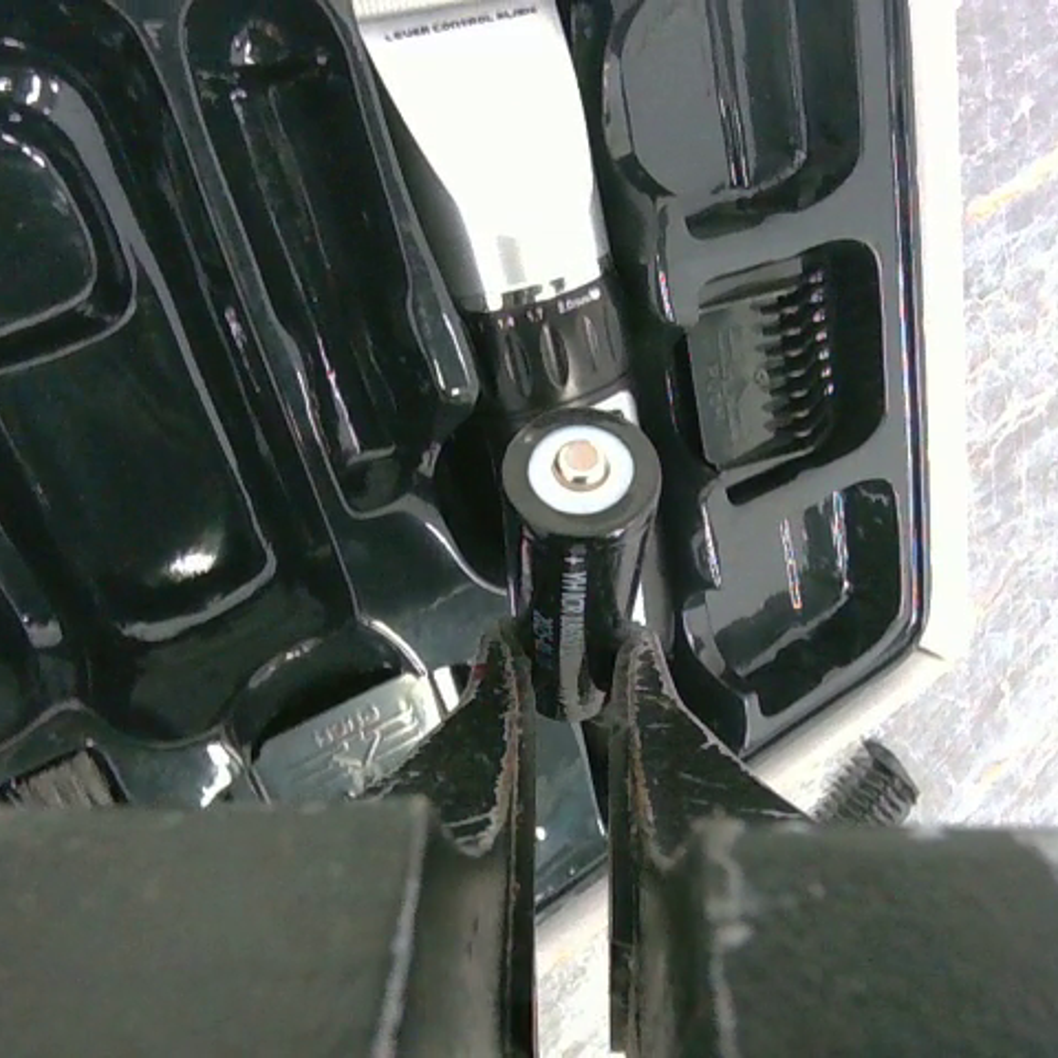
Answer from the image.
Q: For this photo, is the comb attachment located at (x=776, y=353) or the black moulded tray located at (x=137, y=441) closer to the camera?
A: the black moulded tray
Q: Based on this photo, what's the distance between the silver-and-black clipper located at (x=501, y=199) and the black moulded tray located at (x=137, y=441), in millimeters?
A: 79 mm
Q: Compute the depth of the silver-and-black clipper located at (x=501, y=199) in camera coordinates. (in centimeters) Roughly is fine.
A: 15 cm
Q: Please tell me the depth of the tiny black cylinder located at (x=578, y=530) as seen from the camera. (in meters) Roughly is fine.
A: 0.10 m
